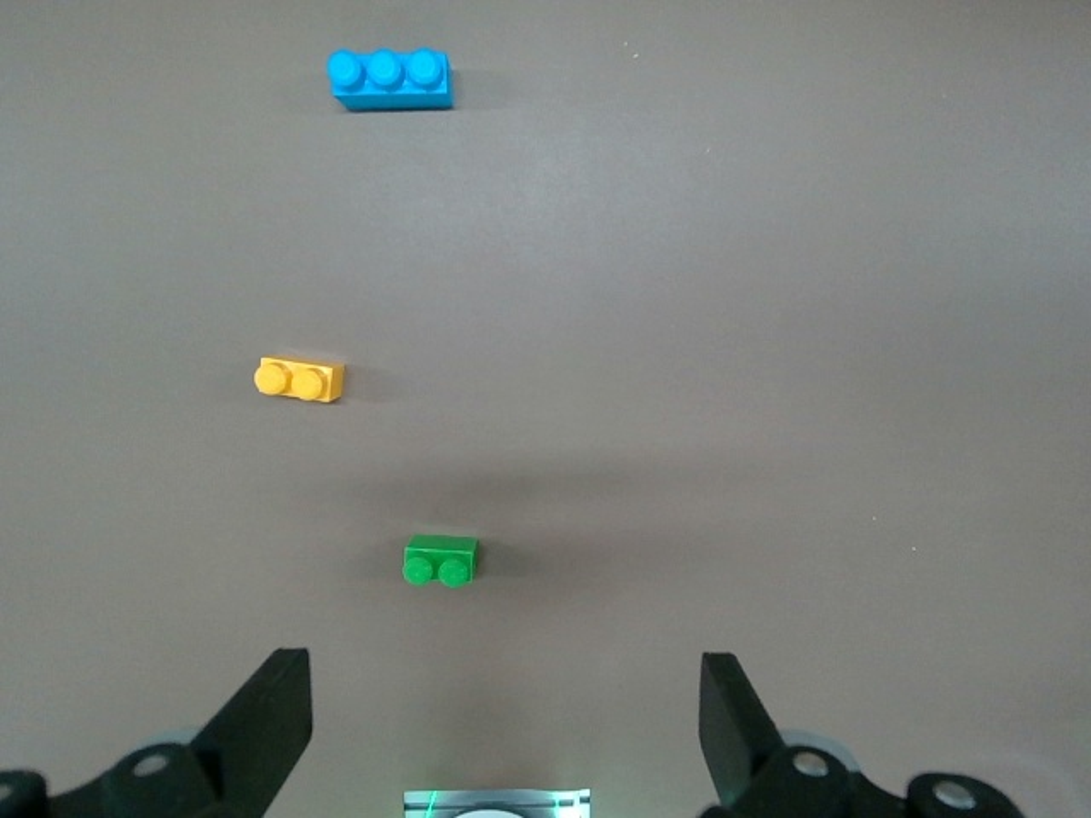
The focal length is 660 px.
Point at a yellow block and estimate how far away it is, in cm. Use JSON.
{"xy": [300, 379], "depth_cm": 56.6}
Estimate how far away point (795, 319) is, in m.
0.612
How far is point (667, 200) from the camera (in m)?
0.592
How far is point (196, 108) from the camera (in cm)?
57.0
